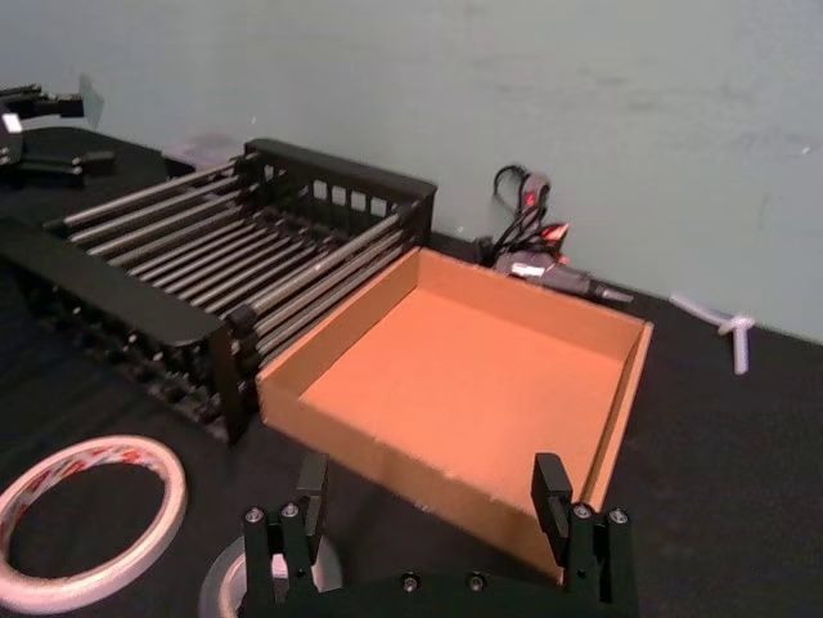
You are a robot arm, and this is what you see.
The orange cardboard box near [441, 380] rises 38 mm from the table.
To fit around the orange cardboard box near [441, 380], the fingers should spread 201 mm.
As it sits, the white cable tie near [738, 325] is 22 mm tall.
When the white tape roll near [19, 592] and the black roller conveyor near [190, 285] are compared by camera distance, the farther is the black roller conveyor.
